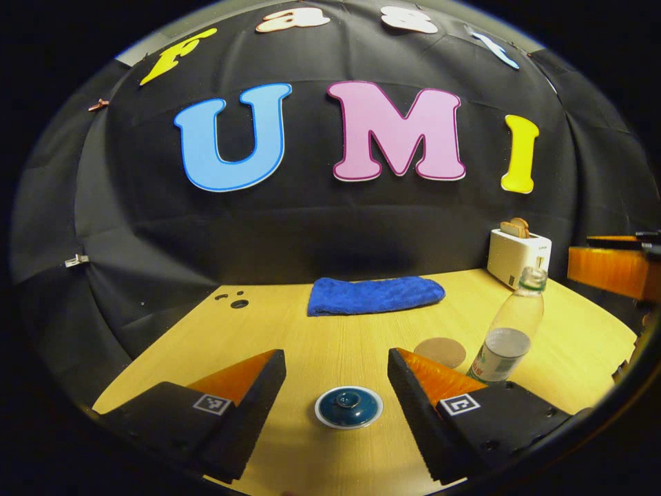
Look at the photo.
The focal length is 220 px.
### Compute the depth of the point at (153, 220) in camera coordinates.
about 52.5 cm

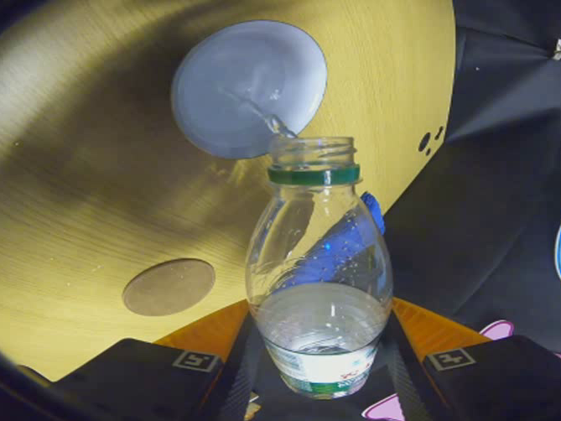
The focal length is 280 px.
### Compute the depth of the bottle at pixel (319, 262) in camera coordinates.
about 9.3 cm

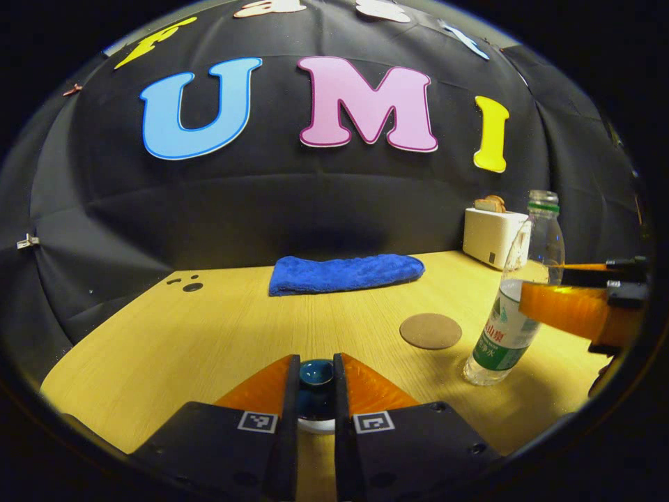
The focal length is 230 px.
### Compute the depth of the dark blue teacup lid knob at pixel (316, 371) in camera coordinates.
about 11.7 cm

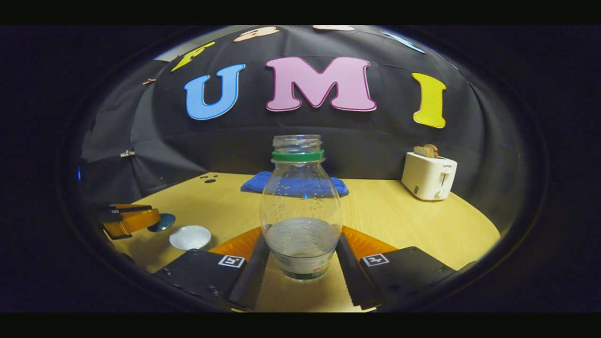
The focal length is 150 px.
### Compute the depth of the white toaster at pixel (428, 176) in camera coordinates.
about 38.0 cm

